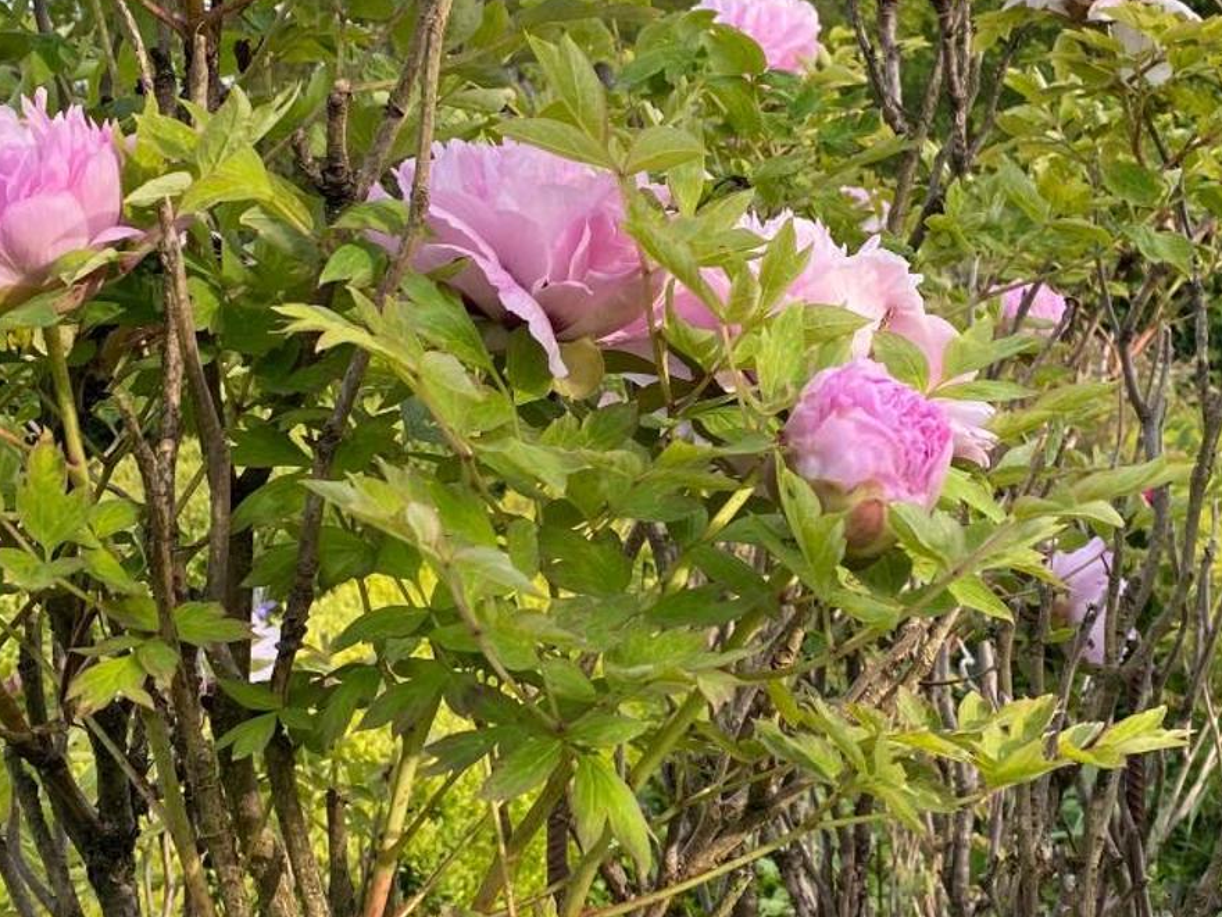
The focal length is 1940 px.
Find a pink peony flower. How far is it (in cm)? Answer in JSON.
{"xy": [531, 238], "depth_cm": 99.6}
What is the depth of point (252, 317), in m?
1.15
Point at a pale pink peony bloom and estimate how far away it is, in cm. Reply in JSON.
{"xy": [858, 299], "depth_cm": 108.6}
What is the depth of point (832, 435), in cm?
99.5
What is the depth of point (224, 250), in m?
1.16
